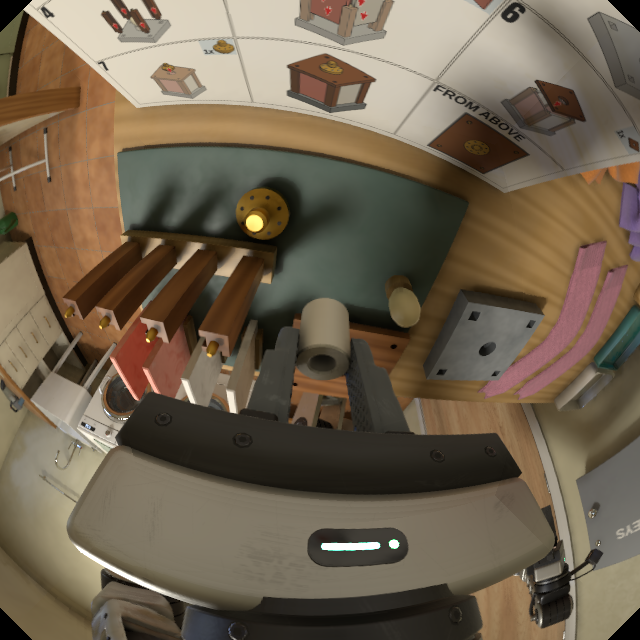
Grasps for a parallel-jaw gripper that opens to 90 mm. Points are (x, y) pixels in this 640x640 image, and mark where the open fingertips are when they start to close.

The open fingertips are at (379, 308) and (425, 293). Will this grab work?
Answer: Yes

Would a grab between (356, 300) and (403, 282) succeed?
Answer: No

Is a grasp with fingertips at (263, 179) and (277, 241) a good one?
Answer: No

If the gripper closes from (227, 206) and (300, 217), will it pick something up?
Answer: Yes

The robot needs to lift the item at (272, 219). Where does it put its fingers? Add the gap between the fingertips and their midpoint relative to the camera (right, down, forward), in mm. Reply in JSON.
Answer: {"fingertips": [[234, 190], [291, 235]], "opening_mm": 75, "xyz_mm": [-57, -106, 238]}

